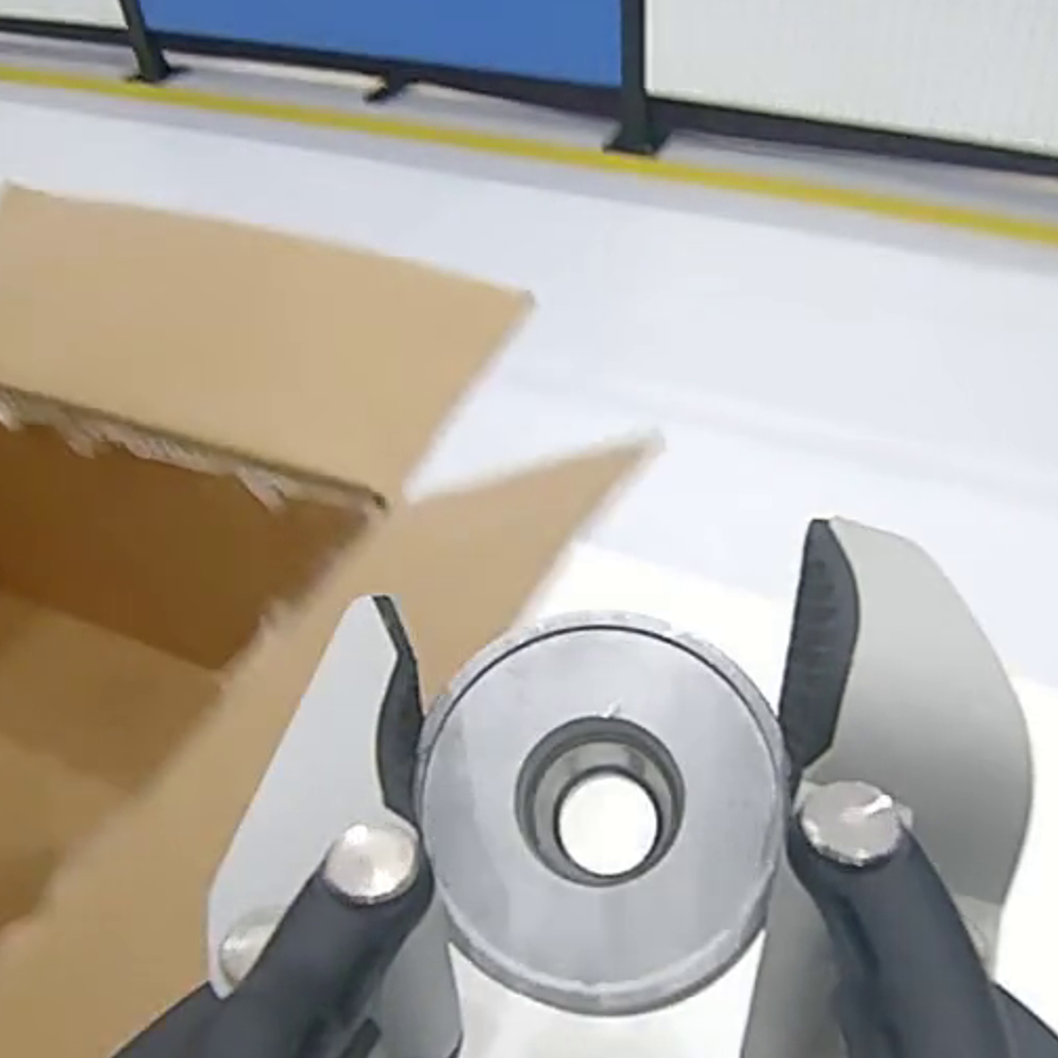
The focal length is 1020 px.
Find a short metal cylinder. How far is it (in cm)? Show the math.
Pixel: (499, 798)
Edge pixels: (579, 1012), (621, 616)
Span in pixels = sqrt((621 - 579)^2 + (1012 - 616)^2) = 398 px
Actual span ≈ 4.2 cm
Depth = focal length * actual span / span in pixels = 1020 * 4.2 / 398 = 10.8 cm
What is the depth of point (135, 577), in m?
0.483
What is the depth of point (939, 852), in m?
0.092
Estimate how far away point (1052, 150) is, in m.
2.257
